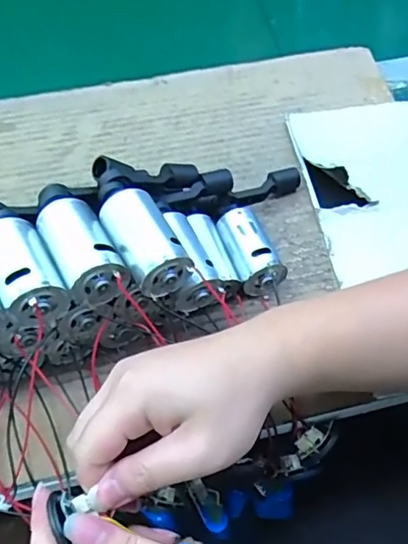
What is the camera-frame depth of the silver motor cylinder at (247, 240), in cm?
39.1
